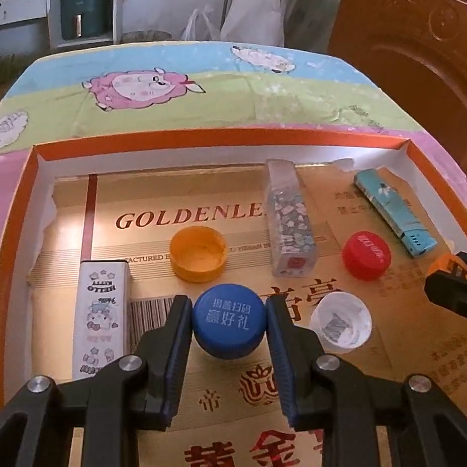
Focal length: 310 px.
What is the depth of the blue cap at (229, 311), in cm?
12.2
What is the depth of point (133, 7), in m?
1.377
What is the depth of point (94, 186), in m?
0.189
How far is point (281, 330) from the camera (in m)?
0.094
